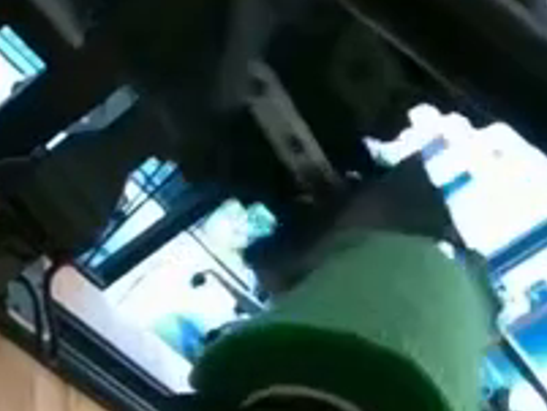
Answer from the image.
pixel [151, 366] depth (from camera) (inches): 36
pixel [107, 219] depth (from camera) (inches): 26
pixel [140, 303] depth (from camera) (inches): 123
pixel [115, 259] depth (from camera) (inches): 110
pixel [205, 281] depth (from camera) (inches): 153
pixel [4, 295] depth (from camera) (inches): 28
